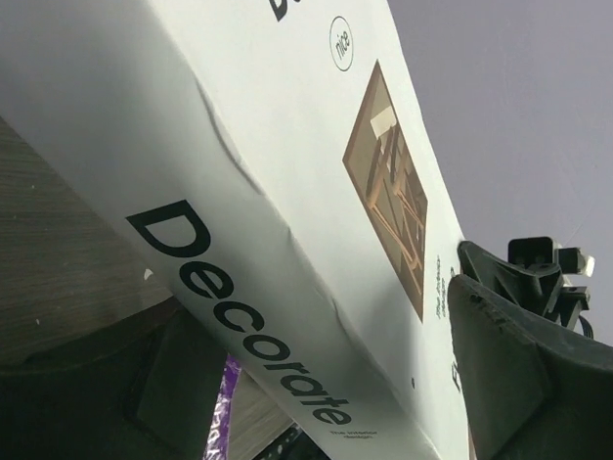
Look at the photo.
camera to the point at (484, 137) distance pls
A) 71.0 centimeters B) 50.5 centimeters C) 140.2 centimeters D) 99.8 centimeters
A

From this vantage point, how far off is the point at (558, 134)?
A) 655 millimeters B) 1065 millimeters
A

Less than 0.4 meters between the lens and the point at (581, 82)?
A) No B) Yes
A

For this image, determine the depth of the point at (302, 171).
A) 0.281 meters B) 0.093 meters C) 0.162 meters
B

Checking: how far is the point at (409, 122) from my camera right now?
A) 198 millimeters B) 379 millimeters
A

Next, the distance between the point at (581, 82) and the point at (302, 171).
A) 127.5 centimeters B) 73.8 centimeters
B

